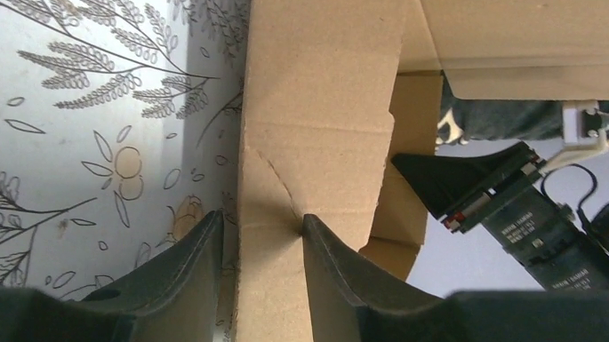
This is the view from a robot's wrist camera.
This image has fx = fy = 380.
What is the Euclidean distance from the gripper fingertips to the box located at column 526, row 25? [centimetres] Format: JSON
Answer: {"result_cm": 25.1}
